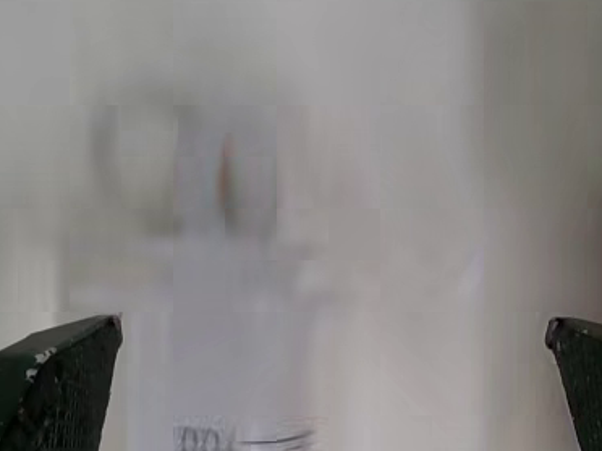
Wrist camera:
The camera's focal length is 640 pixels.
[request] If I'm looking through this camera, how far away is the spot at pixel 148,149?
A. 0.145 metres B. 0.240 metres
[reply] A
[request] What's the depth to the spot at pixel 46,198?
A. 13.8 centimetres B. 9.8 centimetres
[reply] A
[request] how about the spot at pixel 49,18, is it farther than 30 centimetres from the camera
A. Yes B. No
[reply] B
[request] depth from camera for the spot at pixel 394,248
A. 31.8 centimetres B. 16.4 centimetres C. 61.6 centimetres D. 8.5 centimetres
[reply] B
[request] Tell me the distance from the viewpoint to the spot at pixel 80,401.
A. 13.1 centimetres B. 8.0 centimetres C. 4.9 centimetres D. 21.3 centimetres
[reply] B
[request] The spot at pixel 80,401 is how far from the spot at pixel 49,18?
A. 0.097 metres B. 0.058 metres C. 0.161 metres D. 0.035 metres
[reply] A
